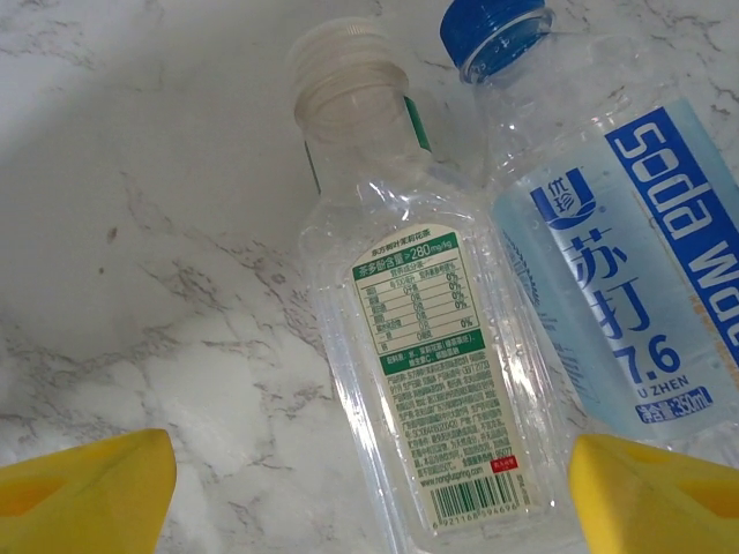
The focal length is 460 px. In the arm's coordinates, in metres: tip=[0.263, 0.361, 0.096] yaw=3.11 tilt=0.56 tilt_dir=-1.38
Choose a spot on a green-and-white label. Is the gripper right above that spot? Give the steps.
Green-and-white label: at (450, 382)
Going straight down, the gripper lands at: (385, 431)
Gap right in the image ~ 0.017 m
Gap up in the image ~ 0.013 m
Image right, in the arm's axes = (cos(yaw), sin(yaw)) = (cos(3.11), sin(3.11)) = (-1.000, 0.032)
Image up, in the arm's axes = (-sin(yaw), cos(yaw)) = (-0.032, -1.000)
Move = gap right * image right + gap up * image up = 0.017 * (-1.000, 0.032) + 0.013 * (-0.032, -1.000) = (-0.017, -0.012) m
Target = tip + move = (0.263, 0.361) + (-0.017, -0.012) = (0.246, 0.349) m
Distance to move = sqrt((-0.017)**2 + (-0.012)**2) = 0.021 m
Lined up (within 0.02 m)? 0.021 >= 0.02, so no
